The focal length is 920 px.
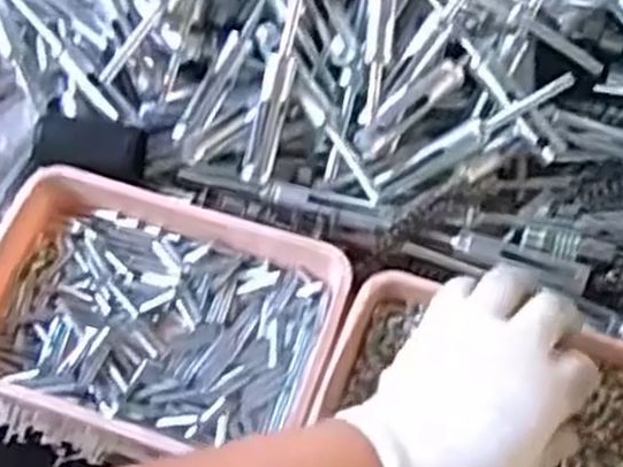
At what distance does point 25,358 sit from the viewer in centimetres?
50.7

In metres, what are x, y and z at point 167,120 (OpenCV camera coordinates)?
(-0.090, -0.071, 0.574)

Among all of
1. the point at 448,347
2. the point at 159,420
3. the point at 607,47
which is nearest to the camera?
the point at 448,347

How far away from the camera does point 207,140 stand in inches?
21.54

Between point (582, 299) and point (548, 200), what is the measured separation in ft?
0.231

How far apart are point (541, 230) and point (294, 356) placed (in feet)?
0.523

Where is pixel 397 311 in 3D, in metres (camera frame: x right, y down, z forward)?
(0.048, 0.043, 0.516)

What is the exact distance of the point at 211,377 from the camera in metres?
0.511

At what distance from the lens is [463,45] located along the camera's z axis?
555 mm

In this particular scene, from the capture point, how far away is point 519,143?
0.558m

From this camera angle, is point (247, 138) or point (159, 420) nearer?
point (159, 420)

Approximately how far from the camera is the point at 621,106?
58.1 cm

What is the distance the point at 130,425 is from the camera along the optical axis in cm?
49.0

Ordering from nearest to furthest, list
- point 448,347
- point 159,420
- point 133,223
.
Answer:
point 448,347 → point 159,420 → point 133,223

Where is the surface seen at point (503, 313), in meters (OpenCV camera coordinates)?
(0.089, 0.037, 0.432)

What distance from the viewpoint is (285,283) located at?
0.534 metres

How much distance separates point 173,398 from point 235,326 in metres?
0.055

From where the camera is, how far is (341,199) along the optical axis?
1.786ft

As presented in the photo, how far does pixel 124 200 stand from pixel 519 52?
0.836 ft

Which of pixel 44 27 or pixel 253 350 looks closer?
pixel 253 350

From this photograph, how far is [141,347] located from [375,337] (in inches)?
5.22

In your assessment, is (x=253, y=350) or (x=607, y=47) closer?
(x=253, y=350)

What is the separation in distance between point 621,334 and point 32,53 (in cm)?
39.8
